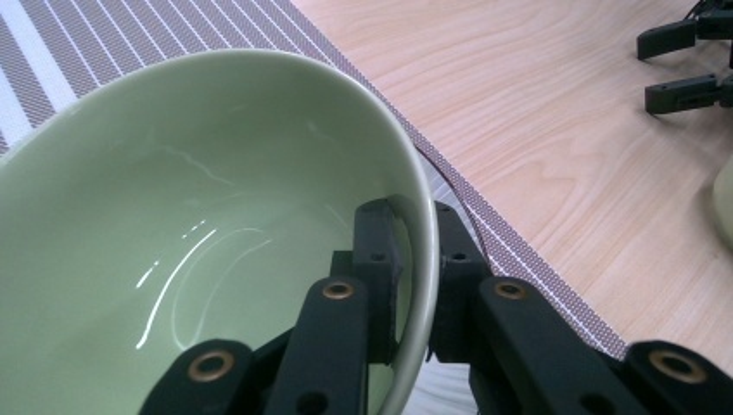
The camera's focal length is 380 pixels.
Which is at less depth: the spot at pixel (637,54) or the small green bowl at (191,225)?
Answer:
The small green bowl at (191,225) is closer to the camera.
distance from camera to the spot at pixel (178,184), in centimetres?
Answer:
Looks like 14.5 centimetres.
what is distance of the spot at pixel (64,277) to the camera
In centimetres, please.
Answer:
Somewhere near 11.3 centimetres.
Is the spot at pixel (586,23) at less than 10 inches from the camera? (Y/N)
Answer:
N
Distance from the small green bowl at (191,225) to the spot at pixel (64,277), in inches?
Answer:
Approximately 2.0 inches.
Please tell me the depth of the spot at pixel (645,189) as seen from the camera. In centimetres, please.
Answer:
Somewhere near 24.7 centimetres.
